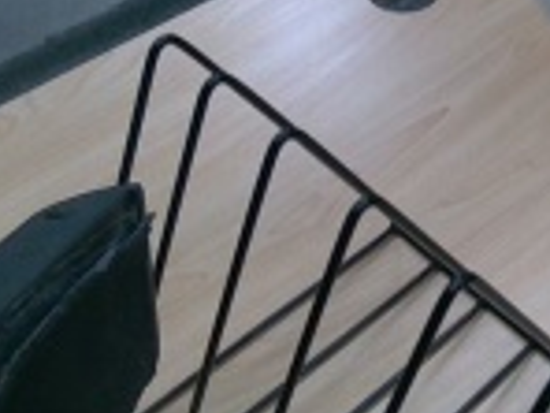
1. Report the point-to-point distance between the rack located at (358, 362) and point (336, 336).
18 millimeters
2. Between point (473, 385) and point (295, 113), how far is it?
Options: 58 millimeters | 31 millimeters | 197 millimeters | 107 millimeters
197 millimeters
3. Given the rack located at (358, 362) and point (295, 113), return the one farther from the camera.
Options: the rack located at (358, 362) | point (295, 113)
point (295, 113)
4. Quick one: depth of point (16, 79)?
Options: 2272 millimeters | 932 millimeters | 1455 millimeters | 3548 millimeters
1455 millimeters
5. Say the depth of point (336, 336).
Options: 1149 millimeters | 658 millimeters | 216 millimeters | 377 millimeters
377 millimeters
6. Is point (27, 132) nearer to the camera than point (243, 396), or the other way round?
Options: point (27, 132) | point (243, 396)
point (243, 396)
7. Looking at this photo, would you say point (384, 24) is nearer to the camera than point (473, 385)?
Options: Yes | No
No
